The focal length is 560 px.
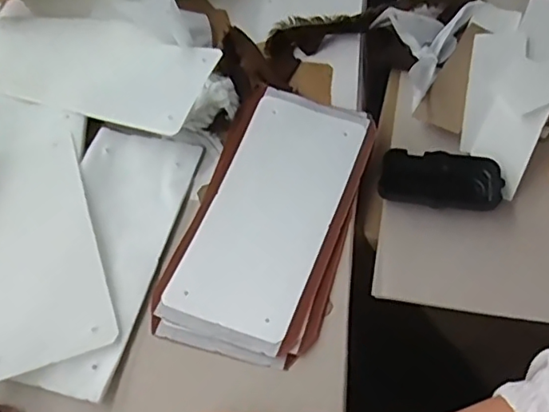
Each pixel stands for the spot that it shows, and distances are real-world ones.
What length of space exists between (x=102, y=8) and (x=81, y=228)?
0.297 m

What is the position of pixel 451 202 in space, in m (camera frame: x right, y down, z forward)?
(0.166, -0.003, 0.525)

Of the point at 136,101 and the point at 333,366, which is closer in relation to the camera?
the point at 333,366

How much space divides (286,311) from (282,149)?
16.5 centimetres

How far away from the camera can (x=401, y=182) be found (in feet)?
1.752

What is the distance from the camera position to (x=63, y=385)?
1.455 ft

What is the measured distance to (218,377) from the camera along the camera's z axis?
0.447 meters

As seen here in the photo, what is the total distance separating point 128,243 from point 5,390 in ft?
0.488

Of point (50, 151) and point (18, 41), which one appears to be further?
point (18, 41)

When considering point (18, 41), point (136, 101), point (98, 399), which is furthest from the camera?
point (18, 41)

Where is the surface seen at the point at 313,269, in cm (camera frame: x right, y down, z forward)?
(3.4, 5.4, 48.0)

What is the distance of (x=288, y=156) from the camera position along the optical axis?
1.787 feet

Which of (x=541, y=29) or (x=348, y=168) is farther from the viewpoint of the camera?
(x=541, y=29)

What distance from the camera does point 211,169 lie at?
548 millimetres

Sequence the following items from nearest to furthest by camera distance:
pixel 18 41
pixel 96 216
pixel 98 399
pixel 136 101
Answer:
1. pixel 98 399
2. pixel 96 216
3. pixel 136 101
4. pixel 18 41

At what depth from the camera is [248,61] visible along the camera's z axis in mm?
602

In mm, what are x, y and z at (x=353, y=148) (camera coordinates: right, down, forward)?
(76, -55, 537)

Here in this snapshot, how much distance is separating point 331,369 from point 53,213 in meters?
0.286

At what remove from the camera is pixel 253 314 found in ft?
1.516

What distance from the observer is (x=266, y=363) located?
1.459ft

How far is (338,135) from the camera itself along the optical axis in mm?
550

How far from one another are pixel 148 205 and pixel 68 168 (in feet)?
0.285

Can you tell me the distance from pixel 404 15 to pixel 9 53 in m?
0.443
